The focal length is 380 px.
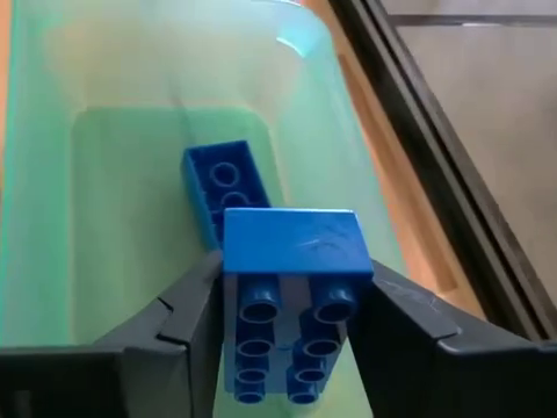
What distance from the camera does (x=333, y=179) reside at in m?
0.17

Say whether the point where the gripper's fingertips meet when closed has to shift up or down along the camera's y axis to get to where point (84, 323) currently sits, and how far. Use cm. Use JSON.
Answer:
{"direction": "down", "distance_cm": 3.0}

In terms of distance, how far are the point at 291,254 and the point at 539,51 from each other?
2602mm

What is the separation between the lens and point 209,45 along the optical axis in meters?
0.18

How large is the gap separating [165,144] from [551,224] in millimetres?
1818

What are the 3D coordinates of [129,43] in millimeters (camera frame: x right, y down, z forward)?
(-68, -76, 169)

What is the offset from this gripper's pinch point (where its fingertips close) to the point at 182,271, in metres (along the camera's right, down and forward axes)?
(-0.049, 0.011, 0.065)

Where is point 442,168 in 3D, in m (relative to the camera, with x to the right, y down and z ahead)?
(0.098, -0.024, 0.233)

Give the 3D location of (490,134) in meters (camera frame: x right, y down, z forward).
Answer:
(0.925, -0.328, 1.705)

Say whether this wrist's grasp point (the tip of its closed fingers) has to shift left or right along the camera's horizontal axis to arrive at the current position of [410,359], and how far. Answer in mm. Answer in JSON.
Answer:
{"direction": "right", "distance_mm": 19}

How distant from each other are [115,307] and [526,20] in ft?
9.03

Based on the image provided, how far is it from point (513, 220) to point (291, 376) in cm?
169.9

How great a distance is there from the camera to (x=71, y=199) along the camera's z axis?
0.17 meters

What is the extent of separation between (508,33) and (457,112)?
2.608ft

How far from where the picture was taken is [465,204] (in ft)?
0.74

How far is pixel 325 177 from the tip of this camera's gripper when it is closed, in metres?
0.07

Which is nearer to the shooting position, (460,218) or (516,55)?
(460,218)

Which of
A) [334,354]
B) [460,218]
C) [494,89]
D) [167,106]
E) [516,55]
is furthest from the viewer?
[516,55]

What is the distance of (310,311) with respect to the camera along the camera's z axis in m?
0.09

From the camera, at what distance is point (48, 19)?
0.14 m

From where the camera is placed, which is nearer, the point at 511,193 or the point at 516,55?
the point at 511,193

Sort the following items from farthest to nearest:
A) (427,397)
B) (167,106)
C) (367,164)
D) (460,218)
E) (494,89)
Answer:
(494,89) > (460,218) > (167,106) > (367,164) > (427,397)

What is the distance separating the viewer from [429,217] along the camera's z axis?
0.770ft

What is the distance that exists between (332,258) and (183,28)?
0.14m

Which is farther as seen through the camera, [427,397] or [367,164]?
[367,164]

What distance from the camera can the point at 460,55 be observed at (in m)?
1.87

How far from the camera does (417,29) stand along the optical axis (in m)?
1.85
